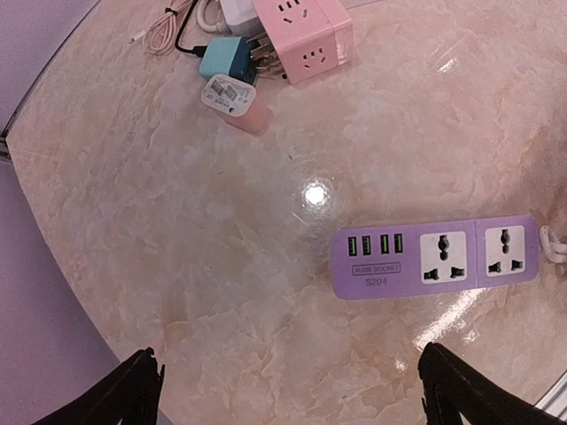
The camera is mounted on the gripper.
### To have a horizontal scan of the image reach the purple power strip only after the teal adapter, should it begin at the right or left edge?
left

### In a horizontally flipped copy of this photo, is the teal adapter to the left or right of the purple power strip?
right

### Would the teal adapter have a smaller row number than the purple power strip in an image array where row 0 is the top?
yes

